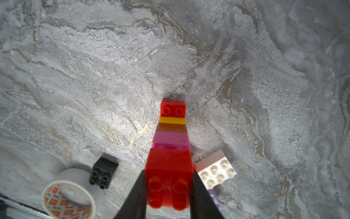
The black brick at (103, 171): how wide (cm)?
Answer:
3.0
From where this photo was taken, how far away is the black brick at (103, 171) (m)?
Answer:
0.176
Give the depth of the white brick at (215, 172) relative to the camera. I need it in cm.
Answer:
16.7
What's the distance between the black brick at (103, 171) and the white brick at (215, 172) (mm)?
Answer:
159
